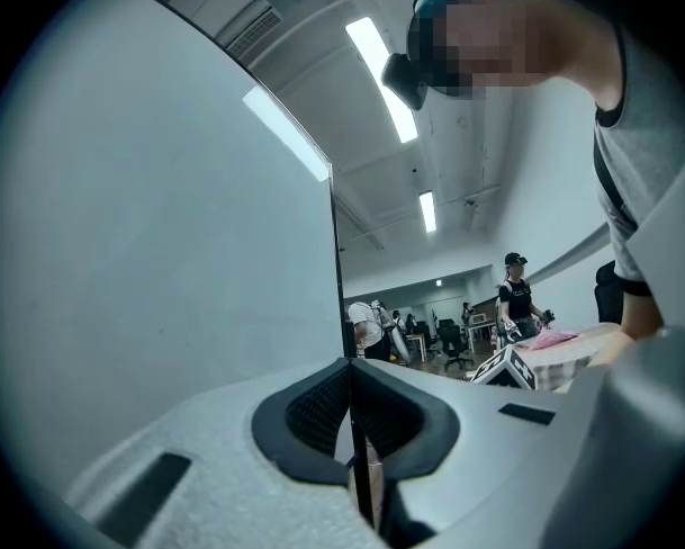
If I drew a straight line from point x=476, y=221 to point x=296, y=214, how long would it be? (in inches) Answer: About 171.3in apart.
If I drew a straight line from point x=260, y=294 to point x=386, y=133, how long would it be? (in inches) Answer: About 100.4in apart.
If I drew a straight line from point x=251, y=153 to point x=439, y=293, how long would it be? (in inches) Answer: About 194.8in apart.
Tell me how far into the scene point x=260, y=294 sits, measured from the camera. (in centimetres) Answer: Close to 23.3cm.
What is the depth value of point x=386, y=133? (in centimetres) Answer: Roughly 181.3cm from the viewpoint.
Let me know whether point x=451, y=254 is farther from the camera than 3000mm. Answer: yes
